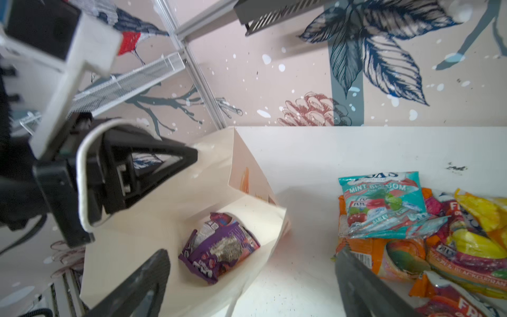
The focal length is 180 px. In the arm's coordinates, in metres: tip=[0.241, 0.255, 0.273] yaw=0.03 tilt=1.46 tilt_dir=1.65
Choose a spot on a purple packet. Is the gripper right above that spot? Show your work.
Purple packet: pixel (219, 252)
Where the gripper would land: below the picture
Error right in the picture ≈ -0.122 m
Error up in the picture ≈ 0.118 m
Picture right, in the arm's axes = (cos(yaw), sin(yaw)) = (cos(0.03), sin(0.03)) = (1.000, 0.030)
Picture up, in the arm's axes = (-sin(yaw), cos(yaw)) = (-0.030, 1.000)
Move = error right * picture right + error up * picture up = -0.122 * (1.000, 0.030) + 0.118 * (-0.030, 1.000) = (-0.126, 0.114) m
Target = tip + move = (0.241, 0.255) + (-0.126, 0.114) = (0.115, 0.369) m
Length of the move = sqrt((-0.126)^2 + 0.114^2) = 0.170 m
Lined up (within 0.02 m)? 0.170 >= 0.02, so no
